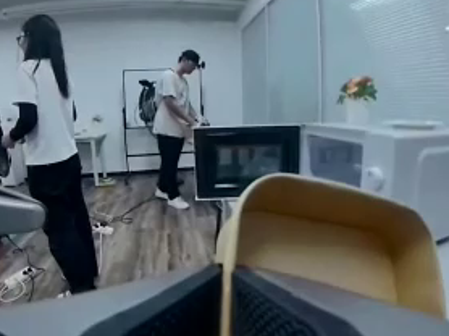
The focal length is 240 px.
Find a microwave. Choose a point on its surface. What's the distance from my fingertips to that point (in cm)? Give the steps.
Where the fingertips would meet: pixel (218, 257), depth ≈ 10.7 cm
Microwave: pixel (231, 157), depth ≈ 79.4 cm
Forward = object depth - fingertip depth = 79.4 - 10.7 = 68.7 cm
Right of the fingertips ≈ 0.2 cm
Down from the fingertips ≈ -0.5 cm
Straight-line distance = √(forward² + right² + down²) = √(68.7² + 0.2² + (-0.5)²) = 68.7 cm
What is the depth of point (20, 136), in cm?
92.9
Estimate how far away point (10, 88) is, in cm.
304.3
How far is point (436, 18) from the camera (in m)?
0.894
